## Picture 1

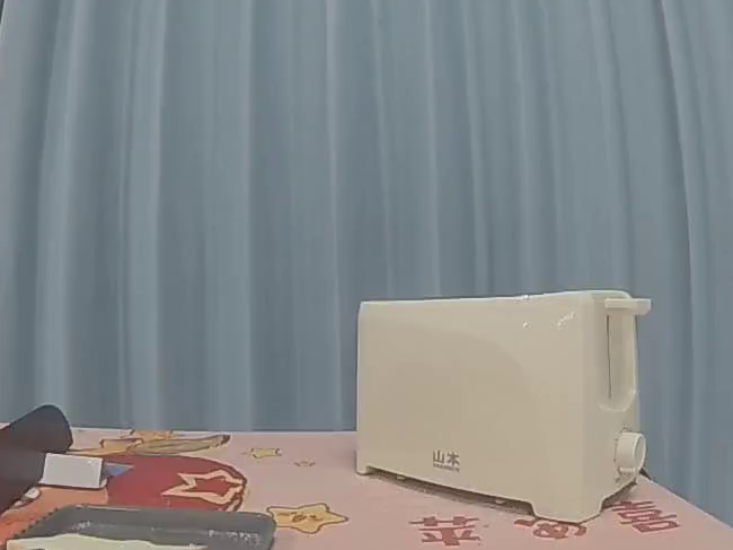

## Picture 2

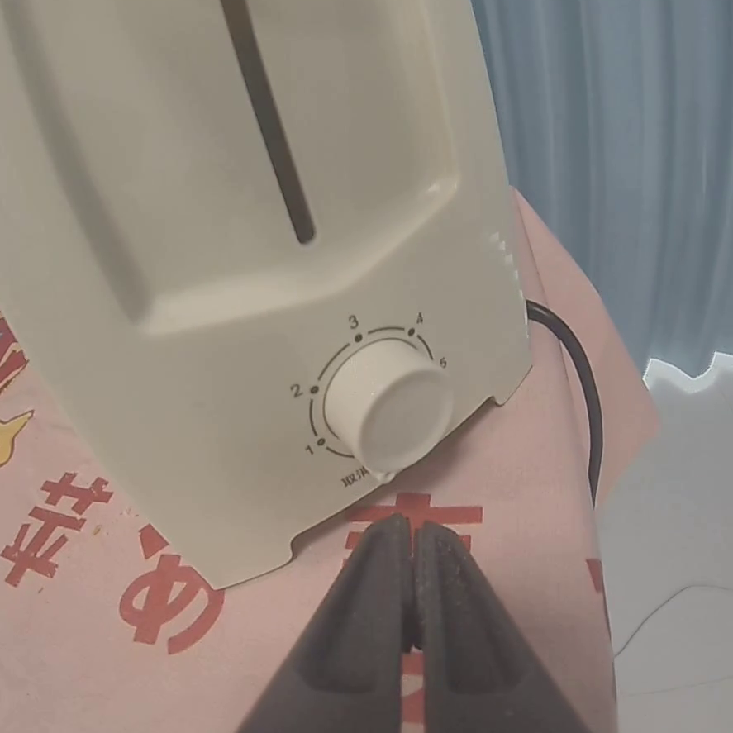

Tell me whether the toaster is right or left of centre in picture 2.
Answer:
left
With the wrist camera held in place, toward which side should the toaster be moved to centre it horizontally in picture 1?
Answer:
left
